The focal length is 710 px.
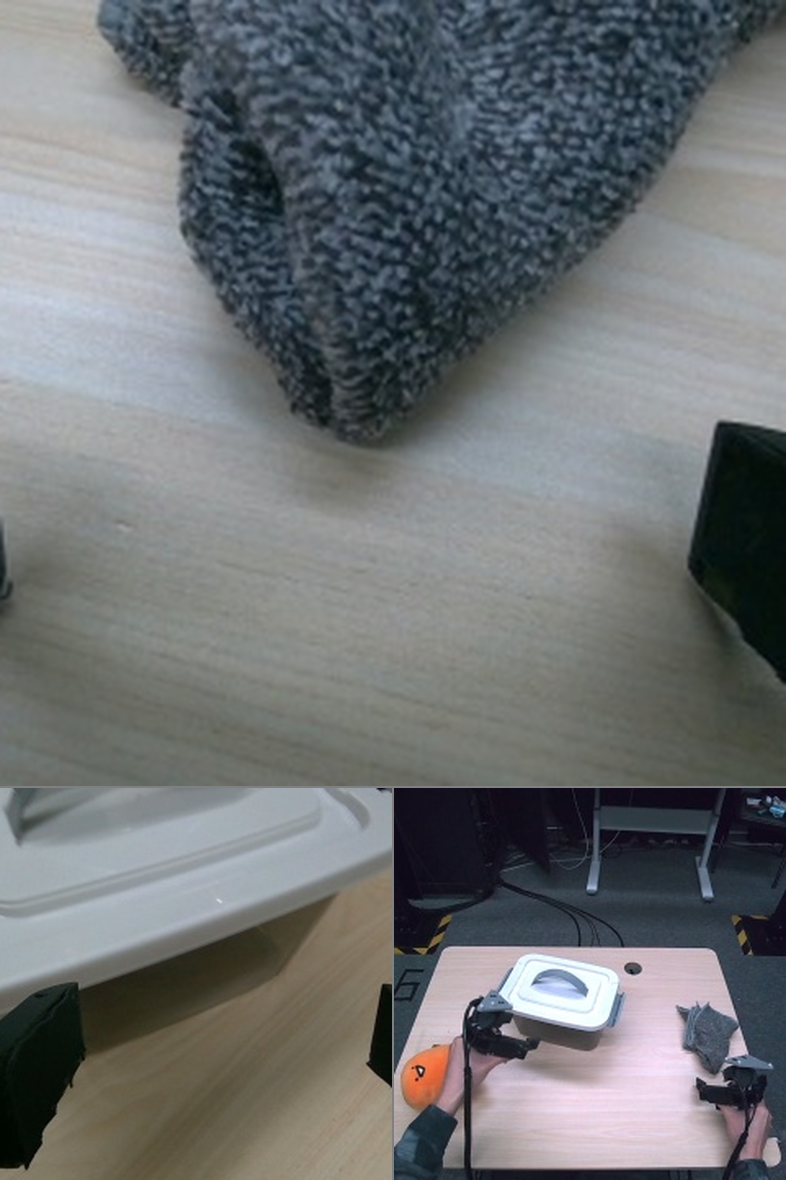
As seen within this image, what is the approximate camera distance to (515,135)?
0.09 m

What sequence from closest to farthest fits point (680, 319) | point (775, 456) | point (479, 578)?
point (775, 456) < point (479, 578) < point (680, 319)

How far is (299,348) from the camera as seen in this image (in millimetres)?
95

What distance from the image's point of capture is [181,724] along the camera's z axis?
0.09 meters

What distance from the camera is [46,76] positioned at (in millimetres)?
134

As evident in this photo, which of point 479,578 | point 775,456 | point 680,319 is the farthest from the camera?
point 680,319

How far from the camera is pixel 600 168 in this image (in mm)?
96

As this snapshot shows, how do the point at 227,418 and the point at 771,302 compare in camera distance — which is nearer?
the point at 227,418

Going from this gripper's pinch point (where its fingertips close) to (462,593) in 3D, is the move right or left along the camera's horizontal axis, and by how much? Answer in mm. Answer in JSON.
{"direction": "right", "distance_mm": 18}

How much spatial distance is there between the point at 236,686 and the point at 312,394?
0.130ft

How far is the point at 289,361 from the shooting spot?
9.7cm

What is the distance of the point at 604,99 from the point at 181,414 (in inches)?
2.83

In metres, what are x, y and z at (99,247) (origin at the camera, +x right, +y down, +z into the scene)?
(-0.051, -0.025, 0.117)

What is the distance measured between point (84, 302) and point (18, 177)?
0.105 ft

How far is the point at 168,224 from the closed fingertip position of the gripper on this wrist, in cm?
4.8

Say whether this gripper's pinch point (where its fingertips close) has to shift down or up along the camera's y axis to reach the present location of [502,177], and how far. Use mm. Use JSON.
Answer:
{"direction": "up", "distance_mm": 33}

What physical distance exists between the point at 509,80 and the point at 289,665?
81 mm

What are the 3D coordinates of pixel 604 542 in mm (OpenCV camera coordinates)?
(29, 21, 106)

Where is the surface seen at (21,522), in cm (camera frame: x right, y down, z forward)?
(-5.3, 1.9, 9.5)

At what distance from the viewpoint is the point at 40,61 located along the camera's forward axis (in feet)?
0.45

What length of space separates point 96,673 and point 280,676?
24mm

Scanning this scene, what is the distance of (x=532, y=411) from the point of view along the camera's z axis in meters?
0.11

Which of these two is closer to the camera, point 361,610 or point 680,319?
point 361,610

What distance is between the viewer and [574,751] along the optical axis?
0.305 ft

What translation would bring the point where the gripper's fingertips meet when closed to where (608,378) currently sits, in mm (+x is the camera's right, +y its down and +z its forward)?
(42, -9, 6)

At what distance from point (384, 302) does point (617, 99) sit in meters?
0.04

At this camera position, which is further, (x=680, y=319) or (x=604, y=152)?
(x=680, y=319)
